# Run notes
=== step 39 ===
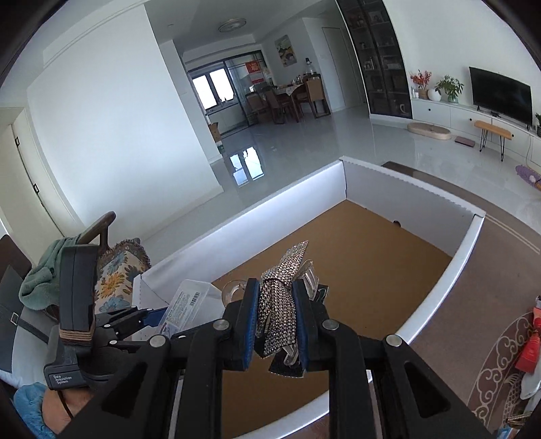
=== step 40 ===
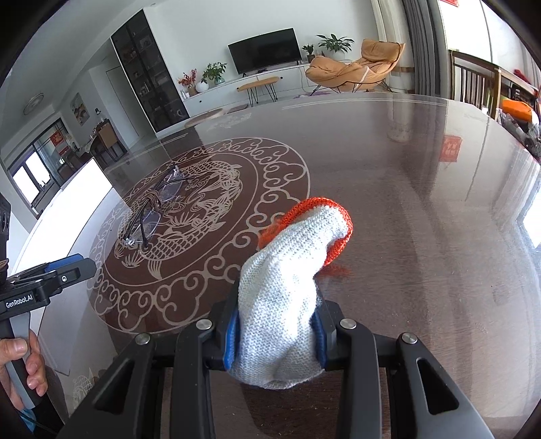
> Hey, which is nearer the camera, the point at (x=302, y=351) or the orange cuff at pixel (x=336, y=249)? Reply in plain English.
Pretty sure it's the point at (x=302, y=351).
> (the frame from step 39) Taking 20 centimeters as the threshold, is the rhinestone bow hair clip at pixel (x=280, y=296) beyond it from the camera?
Nope.
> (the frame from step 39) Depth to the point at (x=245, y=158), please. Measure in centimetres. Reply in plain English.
It's about 269.6 centimeters away.
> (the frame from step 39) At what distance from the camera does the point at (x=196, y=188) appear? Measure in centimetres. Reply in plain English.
Approximately 193.2 centimeters.
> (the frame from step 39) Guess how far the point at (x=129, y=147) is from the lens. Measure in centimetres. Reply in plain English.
Maybe 134.8 centimeters.
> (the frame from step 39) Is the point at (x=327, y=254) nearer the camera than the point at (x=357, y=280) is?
Nope.
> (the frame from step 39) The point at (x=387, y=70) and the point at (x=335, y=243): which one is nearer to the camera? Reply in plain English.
The point at (x=335, y=243) sits closer.
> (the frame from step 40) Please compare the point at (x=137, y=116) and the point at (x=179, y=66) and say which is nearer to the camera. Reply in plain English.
It's the point at (x=179, y=66).
